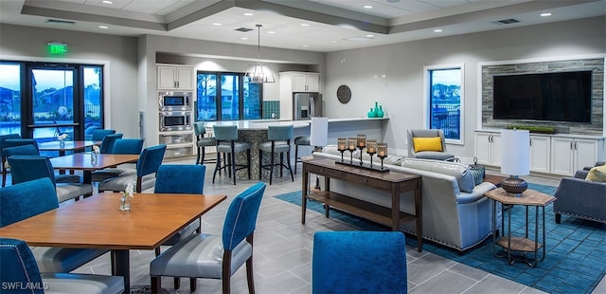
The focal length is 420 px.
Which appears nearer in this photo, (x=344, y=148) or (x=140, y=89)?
(x=344, y=148)

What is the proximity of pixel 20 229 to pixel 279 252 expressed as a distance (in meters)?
2.12

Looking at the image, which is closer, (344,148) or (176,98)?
(344,148)

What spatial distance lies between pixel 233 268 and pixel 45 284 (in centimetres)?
96

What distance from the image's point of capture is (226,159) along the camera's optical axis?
838 cm

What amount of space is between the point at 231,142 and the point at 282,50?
4524mm

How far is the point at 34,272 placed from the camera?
5.80 feet

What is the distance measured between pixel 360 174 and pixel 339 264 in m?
2.19

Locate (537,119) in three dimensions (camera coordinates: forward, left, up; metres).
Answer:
(7.66, -4.25, 0.49)

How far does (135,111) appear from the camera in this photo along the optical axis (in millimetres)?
9344

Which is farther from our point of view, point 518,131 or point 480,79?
point 480,79

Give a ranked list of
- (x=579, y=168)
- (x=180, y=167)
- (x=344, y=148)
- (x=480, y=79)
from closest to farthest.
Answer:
(x=180, y=167)
(x=344, y=148)
(x=579, y=168)
(x=480, y=79)

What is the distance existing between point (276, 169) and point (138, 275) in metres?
4.50

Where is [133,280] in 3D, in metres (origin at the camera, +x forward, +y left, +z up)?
(3.27, 1.31, -1.03)

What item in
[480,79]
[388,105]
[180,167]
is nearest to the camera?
[180,167]

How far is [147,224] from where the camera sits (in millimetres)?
2432

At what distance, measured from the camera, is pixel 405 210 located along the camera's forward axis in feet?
13.6

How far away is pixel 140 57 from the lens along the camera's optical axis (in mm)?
9000

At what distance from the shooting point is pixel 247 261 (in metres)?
2.83

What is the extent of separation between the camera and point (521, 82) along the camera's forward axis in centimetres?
777

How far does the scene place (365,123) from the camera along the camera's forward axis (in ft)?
32.8

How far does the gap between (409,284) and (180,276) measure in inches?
67.8

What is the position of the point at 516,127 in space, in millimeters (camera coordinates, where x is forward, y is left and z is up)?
(7762, -3927, 357)
